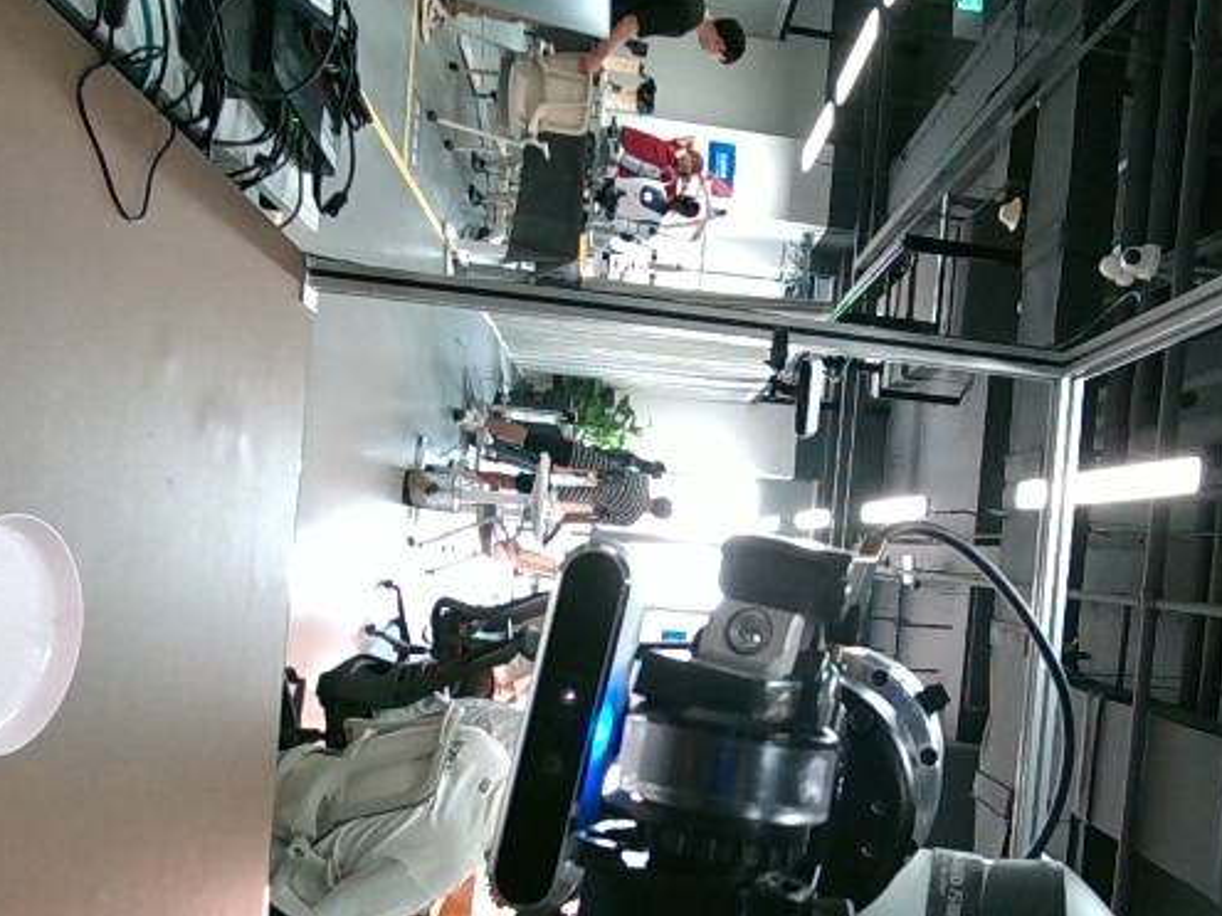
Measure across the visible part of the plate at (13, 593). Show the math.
True size: about 19.1 cm
Edges: (14, 514), (14, 751)
Apparent size = 751 - 514 = 237 px
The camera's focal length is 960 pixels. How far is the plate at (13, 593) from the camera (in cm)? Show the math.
Depth = focal length * true size / apparent size = 960 * 19.1 / 237 = 77.4 cm
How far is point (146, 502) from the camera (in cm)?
98.0
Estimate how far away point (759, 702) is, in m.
0.150
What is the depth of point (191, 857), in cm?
115.5
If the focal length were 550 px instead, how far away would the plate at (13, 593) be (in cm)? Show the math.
Depth = focal length * true size / apparent size = 550 * 19.1 / 237 = 44.3 cm
